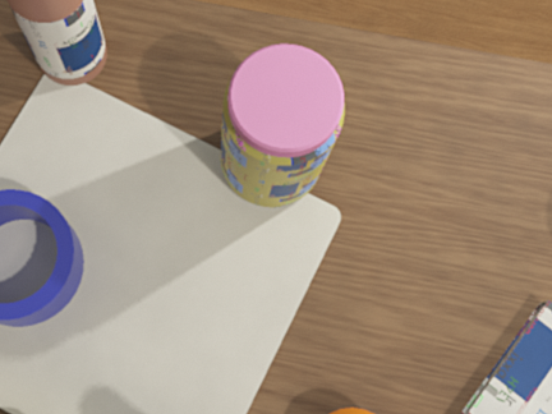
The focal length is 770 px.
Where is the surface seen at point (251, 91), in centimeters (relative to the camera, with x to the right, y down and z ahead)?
(-1.7, -7.8, 51.8)

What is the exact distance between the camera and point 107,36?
0.674 metres

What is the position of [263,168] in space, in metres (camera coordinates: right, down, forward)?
(-0.009, -0.027, 0.540)

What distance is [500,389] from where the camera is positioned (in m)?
0.606

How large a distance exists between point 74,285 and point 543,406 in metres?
0.376

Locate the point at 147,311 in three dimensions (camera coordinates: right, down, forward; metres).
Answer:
(-0.103, 0.084, 0.613)

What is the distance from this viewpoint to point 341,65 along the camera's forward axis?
685 millimetres

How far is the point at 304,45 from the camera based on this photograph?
68.7cm

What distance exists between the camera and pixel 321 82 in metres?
0.524

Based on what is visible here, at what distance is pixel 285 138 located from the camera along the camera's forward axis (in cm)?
51.2

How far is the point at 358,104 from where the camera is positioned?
677mm

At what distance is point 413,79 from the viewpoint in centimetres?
68.7

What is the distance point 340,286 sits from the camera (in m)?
0.634
